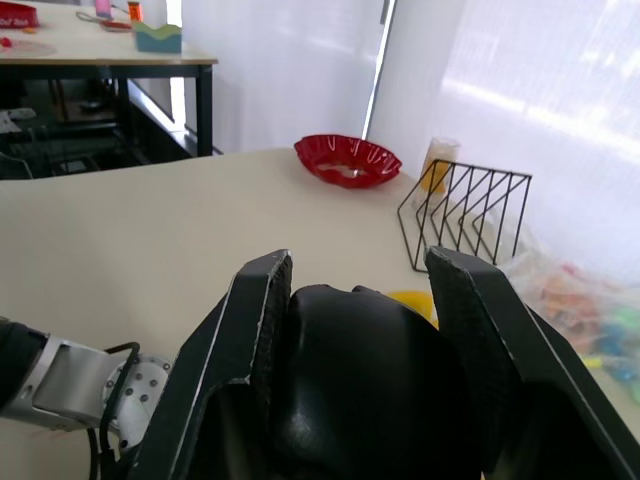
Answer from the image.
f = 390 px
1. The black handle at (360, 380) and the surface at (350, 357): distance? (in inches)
0.2 in
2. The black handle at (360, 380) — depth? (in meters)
0.068 m
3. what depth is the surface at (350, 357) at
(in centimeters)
7.2 cm
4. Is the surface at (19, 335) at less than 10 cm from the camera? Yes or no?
no
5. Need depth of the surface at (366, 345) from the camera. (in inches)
2.9 in
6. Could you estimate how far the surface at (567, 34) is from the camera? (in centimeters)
68.6 cm
